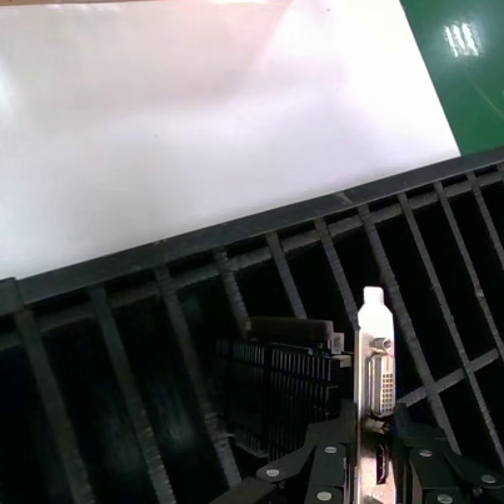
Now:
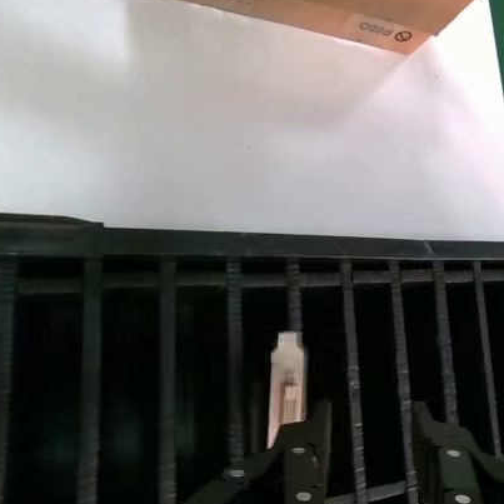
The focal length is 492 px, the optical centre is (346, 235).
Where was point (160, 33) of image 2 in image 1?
[26, 50]
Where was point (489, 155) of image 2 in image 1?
[404, 74]
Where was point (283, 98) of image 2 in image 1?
[176, 80]
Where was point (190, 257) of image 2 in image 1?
[113, 279]
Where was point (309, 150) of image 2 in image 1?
[219, 125]
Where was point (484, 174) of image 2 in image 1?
[403, 95]
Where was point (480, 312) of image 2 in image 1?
[417, 239]
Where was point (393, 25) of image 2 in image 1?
out of view
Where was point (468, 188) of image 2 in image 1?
[390, 113]
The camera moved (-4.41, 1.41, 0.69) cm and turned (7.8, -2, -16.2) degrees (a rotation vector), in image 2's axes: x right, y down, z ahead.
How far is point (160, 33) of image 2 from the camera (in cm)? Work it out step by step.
In image 1: (26, 50)
Lens distortion: too large to triangulate
Depth ≈ 43.6 cm
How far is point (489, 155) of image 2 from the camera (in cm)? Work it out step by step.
In image 1: (404, 74)
Lens distortion: small
Without the rotation = (404, 74) rotated by (-7.8, 2, 16.2) degrees = (452, 168)
Disparity in x = 452 - 489 = -37 px
Pixels from centre = 452 - 346 = 106 px
Depth = (focal length · move right - pixels from centre · move ahead) / disparity = (492 · (-4.41) - 106 · 0.69) / (-37) = (-2169.72 - 73.14) / (-37) = -2242.86 / (-37) = 60.6 cm
